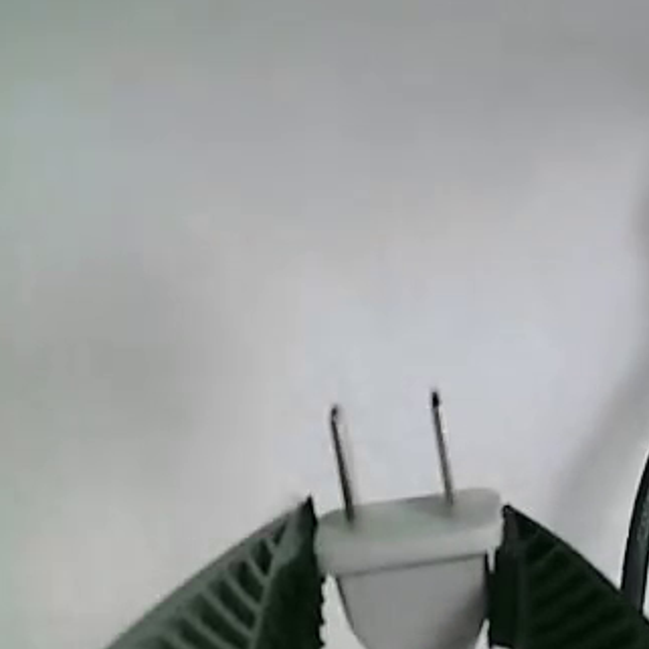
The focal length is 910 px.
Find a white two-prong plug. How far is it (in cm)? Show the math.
Position in the image: (413, 579)
Opposite edges: (337, 579), (486, 593)
Size in pixels = √((486 - 337)² + (593 - 579)²) = 150 px
Actual size ≈ 2.0 cm
Distance = focal length · actual size / size in pixels = 910 · 2.0 / 150 = 12.1 cm
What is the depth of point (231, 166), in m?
0.22
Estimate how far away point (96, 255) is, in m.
0.22
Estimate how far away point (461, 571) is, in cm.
11.9
